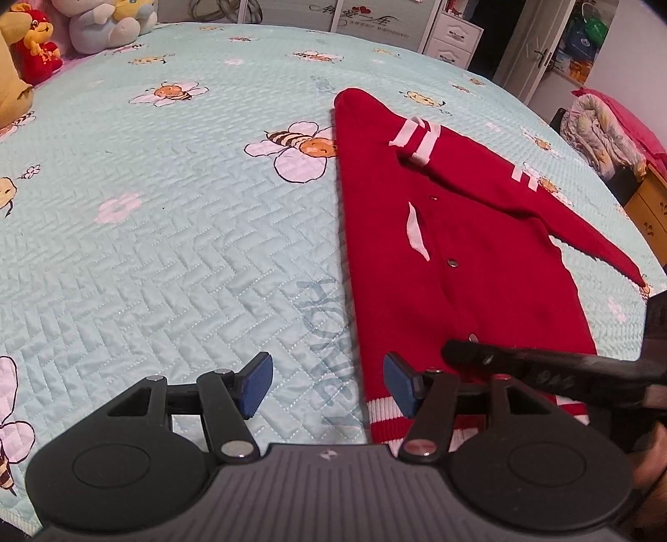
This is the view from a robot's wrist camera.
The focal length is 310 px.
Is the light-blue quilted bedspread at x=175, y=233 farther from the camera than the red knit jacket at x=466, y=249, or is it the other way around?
The red knit jacket.

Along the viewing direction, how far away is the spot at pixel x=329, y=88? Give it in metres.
0.556 m.

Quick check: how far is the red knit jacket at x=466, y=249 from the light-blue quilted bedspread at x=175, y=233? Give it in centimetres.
29.7 cm.

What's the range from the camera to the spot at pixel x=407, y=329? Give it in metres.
0.234 m.

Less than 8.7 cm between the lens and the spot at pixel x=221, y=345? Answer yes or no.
No.

